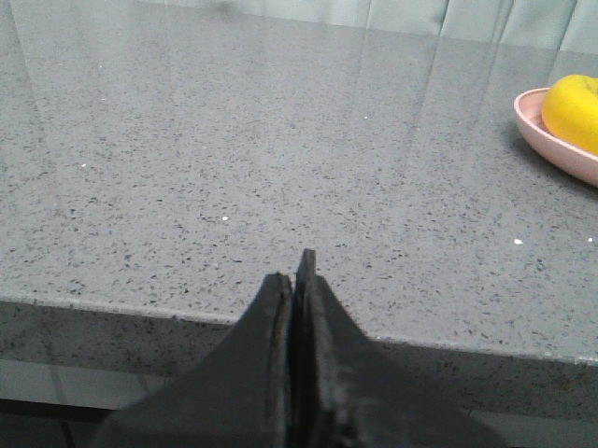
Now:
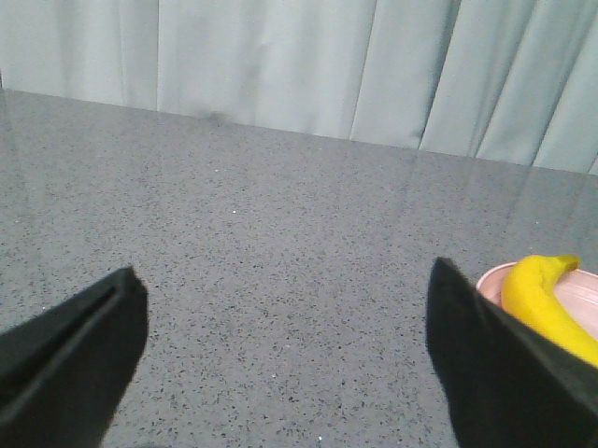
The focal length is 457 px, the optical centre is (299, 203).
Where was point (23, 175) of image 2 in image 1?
[30, 37]
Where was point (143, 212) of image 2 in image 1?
[155, 63]
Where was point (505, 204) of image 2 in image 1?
[534, 73]
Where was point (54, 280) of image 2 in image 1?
[67, 99]
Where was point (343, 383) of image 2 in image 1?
[378, 173]
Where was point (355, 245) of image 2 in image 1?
[380, 92]
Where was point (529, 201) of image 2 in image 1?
[558, 72]
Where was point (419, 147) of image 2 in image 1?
[439, 33]
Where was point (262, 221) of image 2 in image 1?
[280, 74]
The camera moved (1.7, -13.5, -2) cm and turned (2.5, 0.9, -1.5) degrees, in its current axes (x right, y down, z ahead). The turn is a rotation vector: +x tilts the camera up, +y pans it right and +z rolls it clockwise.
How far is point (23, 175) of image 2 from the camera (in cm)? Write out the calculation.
In image 1: (30, 37)
Lens distortion: small
With the camera's turn undone = (30, 37) rotated by (-2.5, -0.9, 1.5) degrees = (29, 51)
Parallax in y = 51 − 175 = -124 px
Pixels from centre = 51 − 203 = -152 px
Depth = (focal length × move down − pixels from centre × move ahead) ÷ parallax = (457 × (-13.5) − (-152) × (-2)) ÷ (-124) = (-6169.5 − 304) ÷ (-124) = -6473.5 ÷ (-124) = 52.2 cm
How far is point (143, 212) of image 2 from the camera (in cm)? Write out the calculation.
In image 1: (155, 63)
Lens distortion: small
With the camera's turn undone = (155, 63) rotated by (-2.5, -0.9, 1.5) degrees = (152, 80)
Parallax in y = 80 − 212 = -132 px
Pixels from centre = 80 − 203 = -123 px
Depth = (focal length × move down − pixels from centre × move ahead) ÷ parallax = (457 × (-13.5) − (-123) × (-2)) ÷ (-132) = (-6169.5 − 246) ÷ (-132) = -6415.5 ÷ (-132) = 48.6 cm
